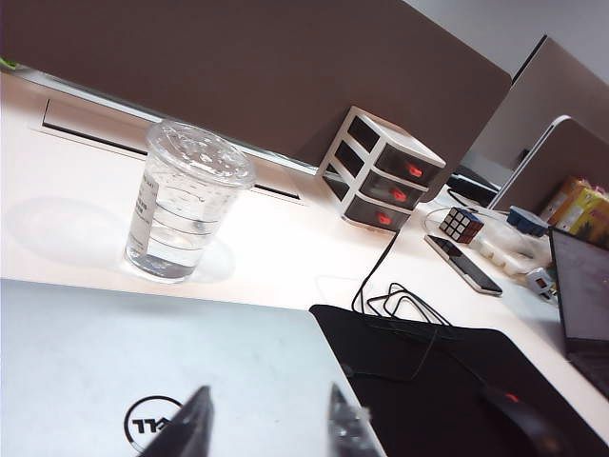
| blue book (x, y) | no blue book visible |
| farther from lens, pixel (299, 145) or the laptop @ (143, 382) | pixel (299, 145) |
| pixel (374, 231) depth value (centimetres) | 75.9 |
